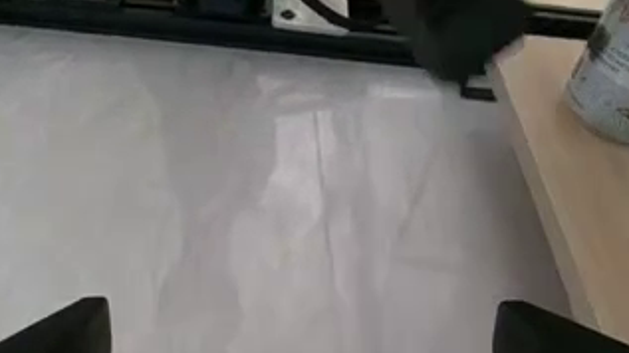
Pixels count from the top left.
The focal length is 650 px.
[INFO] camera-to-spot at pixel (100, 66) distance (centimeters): 39
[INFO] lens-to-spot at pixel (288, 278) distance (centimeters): 30
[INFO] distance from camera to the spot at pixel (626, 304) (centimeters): 26
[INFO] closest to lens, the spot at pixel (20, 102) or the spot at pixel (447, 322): spot at pixel (447, 322)
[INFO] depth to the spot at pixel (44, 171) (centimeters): 32
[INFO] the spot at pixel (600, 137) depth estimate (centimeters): 34
